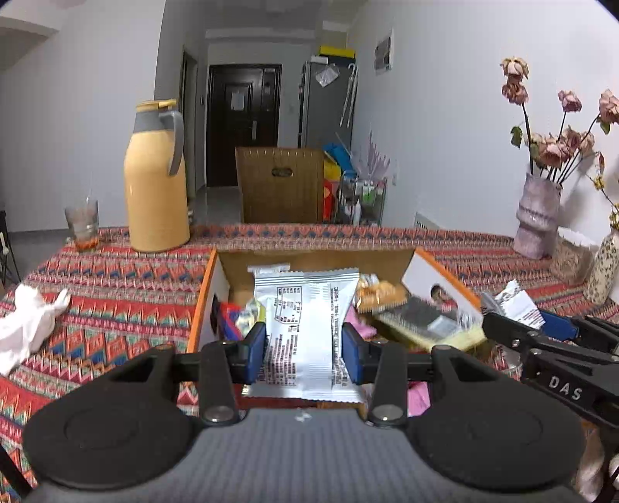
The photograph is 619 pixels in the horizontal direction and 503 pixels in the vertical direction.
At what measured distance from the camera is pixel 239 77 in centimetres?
394.8

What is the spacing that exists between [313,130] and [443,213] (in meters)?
1.960

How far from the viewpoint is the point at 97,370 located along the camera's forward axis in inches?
9.91

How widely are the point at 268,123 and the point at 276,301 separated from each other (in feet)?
15.797

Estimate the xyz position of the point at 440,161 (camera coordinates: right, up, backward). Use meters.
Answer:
(0.726, 0.519, -1.367)

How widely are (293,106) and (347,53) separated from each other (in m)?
1.805

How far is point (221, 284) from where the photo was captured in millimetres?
383

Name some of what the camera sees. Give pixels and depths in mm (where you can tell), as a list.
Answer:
- biscuit pack (381, 294): 340 mm
- silver-white snack packet (302, 310): 153 mm
- red patterned cloth (116, 310): 358 mm
- yellow thermos jug (157, 182): 498 mm
- speckled vase (607, 267)
- yellow-green carton (433, 329): 267 mm

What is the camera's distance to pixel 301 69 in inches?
157.65

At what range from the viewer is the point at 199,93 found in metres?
3.625

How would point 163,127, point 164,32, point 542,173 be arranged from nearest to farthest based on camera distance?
point 163,127 < point 542,173 < point 164,32

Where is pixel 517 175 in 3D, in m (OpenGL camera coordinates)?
(0.792, 0.310, -0.833)

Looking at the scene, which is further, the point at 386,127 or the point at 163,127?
the point at 386,127

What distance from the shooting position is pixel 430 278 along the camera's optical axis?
16.28 inches

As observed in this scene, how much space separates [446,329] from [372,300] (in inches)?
3.95

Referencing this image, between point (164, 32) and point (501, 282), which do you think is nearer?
point (501, 282)

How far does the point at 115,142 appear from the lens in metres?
2.185

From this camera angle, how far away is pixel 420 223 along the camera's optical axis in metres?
1.603
